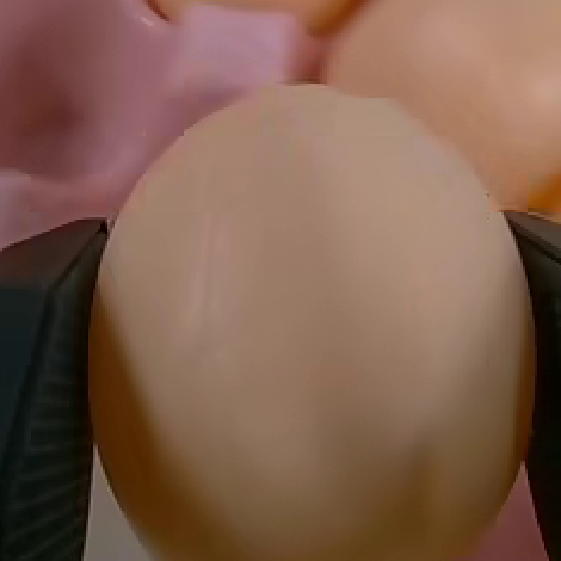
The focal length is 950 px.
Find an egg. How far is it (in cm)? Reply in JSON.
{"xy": [316, 383], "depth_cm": 7.4}
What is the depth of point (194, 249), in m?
0.079
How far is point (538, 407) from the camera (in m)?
0.085
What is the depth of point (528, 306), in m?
0.085
